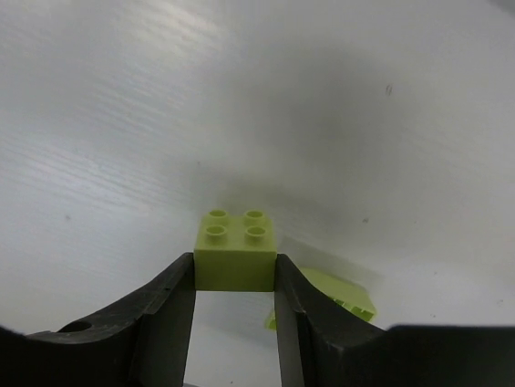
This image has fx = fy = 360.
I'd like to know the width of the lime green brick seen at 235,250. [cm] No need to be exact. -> 3 centimeters
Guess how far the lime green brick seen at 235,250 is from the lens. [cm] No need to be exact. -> 14 centimeters
